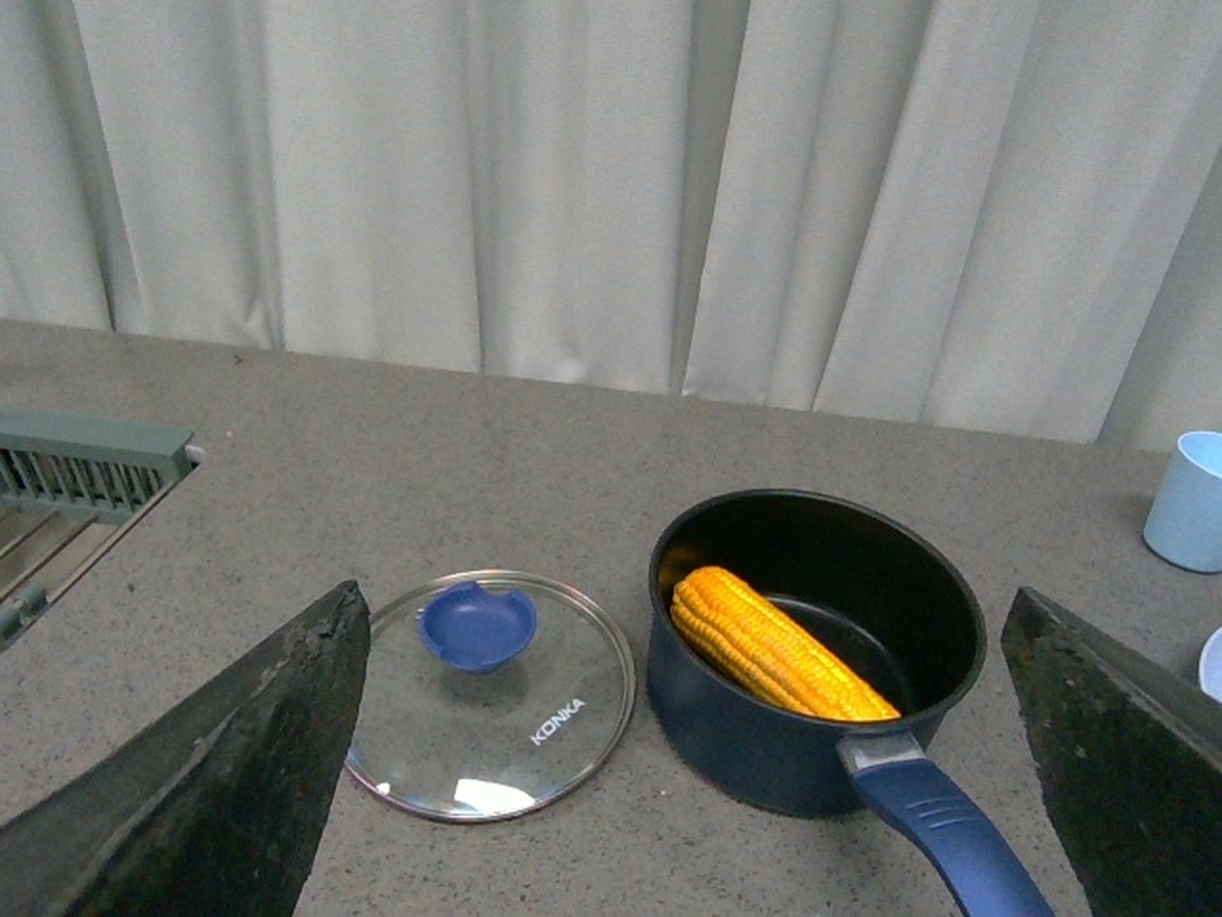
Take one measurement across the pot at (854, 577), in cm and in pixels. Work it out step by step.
True size: about 15.4 cm
Edge pixels: (809, 817), (940, 556)
Size in pixels = sqrt((940 - 809)^2 + (817 - 556)^2) = 292 px
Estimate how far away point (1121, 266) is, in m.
0.620
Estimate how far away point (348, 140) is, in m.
0.638
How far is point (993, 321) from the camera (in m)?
0.663
